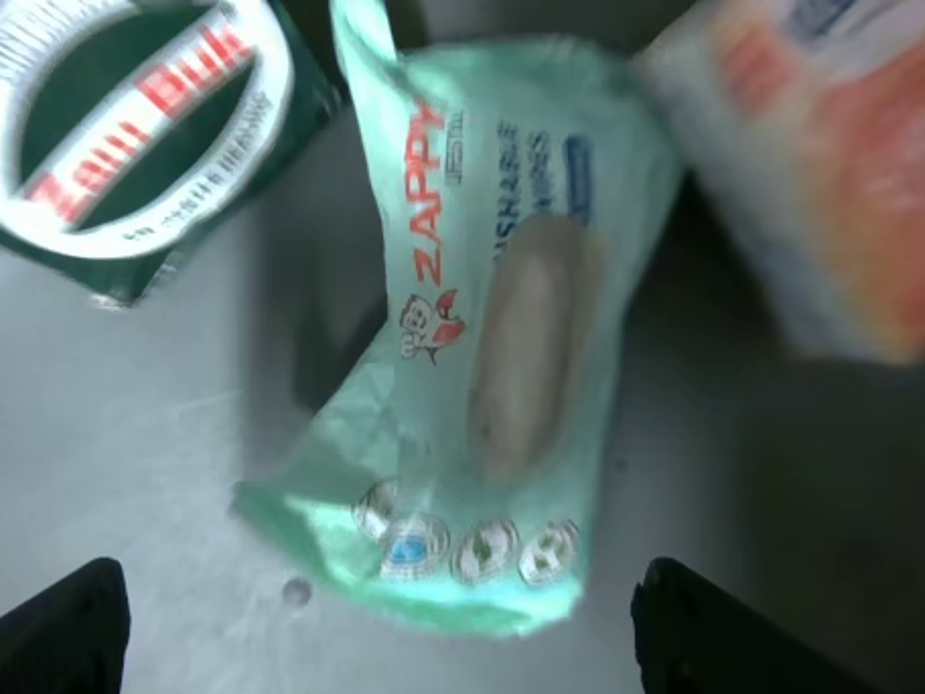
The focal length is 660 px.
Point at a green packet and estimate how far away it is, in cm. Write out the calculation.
Position in the image: (424, 504)
Endpoints: (401, 618), (516, 41)
Span in pixels = sqrt((516 - 401)**2 + (618 - 41)**2) = 588 px
Real span ~ 10.7 cm
Depth = focal length * real span / span in pixels = 660 * 10.7 / 588 = 12.0 cm
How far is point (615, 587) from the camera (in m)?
0.15
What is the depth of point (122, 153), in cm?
10.9
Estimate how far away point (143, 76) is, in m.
0.10
